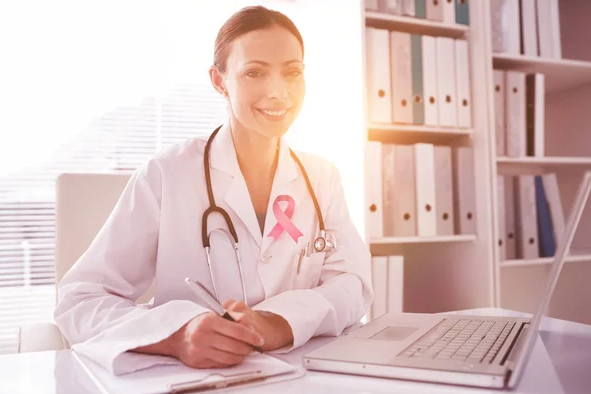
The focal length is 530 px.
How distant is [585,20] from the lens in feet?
8.26

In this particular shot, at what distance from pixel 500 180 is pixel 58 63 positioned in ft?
6.16

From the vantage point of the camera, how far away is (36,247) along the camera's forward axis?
222 cm

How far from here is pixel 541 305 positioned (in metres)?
0.63

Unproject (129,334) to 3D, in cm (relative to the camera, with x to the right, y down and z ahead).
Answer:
(-24, 20, 77)

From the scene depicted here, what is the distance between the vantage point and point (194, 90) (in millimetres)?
2504

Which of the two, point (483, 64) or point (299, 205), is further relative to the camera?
point (483, 64)

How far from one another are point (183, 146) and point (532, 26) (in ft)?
5.31

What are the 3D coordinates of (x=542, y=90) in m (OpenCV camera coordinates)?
(1.00, -0.43, 2.14)

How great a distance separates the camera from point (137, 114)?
94.7 inches

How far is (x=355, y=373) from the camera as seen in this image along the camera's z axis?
0.65 meters

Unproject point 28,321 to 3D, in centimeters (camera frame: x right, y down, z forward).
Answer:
(-110, 51, 217)

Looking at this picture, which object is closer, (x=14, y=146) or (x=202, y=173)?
(x=202, y=173)

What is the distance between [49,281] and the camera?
2.24m

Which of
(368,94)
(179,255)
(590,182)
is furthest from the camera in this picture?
(368,94)

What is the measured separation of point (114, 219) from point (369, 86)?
3.64 feet

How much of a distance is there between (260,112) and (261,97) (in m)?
0.04

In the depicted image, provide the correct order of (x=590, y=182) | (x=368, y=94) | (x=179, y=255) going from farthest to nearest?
(x=368, y=94) > (x=179, y=255) > (x=590, y=182)

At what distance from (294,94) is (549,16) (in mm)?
1493

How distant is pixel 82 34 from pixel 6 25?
0.95 feet

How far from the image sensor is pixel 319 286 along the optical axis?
1083 mm

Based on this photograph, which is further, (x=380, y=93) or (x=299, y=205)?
(x=380, y=93)

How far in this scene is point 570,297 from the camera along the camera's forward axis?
261 centimetres
